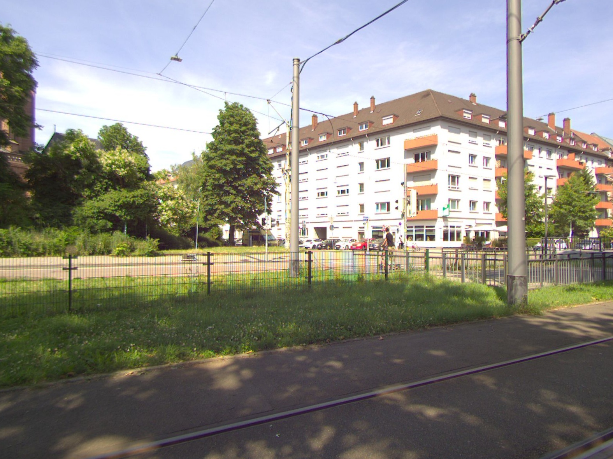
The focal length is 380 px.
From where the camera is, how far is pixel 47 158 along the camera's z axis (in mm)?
33656

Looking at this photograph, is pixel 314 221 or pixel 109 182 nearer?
pixel 109 182

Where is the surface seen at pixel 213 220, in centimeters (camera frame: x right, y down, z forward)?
(-1038, -93, 4241)

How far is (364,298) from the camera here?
8.03 metres

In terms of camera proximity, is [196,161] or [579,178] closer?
[579,178]

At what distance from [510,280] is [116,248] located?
25824mm

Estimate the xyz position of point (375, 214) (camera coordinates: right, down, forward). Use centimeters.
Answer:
(938, -196, 5296)

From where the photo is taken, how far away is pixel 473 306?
7.08 m

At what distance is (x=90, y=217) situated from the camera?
98.8ft

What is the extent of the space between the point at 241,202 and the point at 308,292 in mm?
33368

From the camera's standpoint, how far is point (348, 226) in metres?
56.4

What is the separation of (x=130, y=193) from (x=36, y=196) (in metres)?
10.3

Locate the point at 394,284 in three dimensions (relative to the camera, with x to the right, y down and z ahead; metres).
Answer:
(2.30, 1.37, 10.08)

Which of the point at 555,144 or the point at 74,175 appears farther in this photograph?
the point at 555,144

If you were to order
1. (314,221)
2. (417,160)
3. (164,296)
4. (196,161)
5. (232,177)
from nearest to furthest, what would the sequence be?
(164,296) < (232,177) < (417,160) < (196,161) < (314,221)

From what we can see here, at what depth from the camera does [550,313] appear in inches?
293

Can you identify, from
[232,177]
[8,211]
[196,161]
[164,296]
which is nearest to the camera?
[164,296]

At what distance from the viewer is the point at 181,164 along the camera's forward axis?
56061mm

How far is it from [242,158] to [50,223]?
66.5ft

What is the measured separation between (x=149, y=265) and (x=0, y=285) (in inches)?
372

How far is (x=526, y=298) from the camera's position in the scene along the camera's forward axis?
8535 mm

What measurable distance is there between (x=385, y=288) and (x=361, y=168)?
46.7 metres

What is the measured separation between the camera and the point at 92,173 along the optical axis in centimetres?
3077
